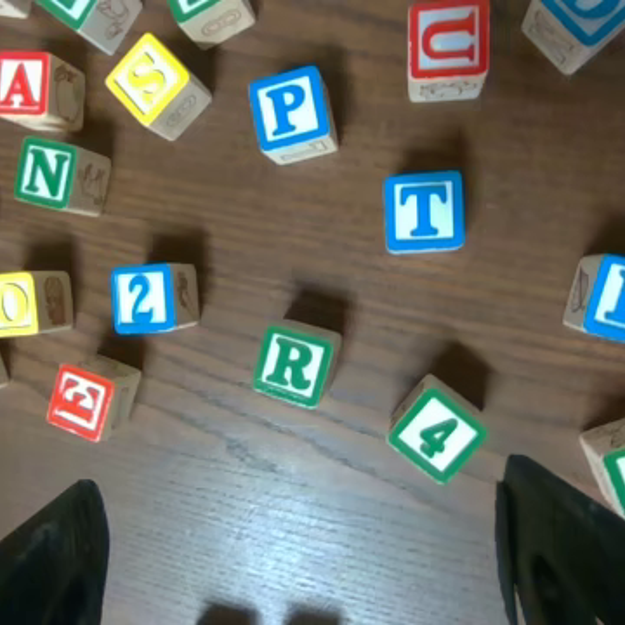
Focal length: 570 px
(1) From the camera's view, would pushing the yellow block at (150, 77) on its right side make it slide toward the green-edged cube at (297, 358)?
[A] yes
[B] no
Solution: [B]
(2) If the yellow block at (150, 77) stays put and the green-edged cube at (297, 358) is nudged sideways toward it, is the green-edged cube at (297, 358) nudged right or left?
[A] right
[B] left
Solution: [B]
